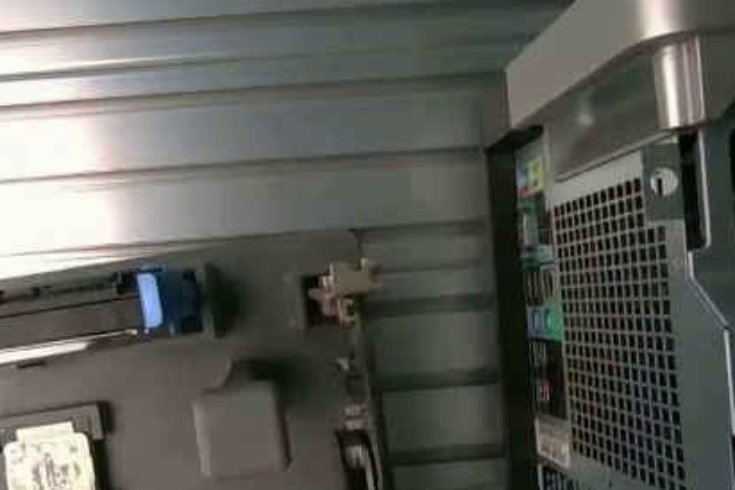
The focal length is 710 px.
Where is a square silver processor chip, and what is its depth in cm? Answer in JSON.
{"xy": [50, 483], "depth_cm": 34.7}
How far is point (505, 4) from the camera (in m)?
0.376
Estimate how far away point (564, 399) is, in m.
0.319
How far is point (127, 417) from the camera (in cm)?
36.1
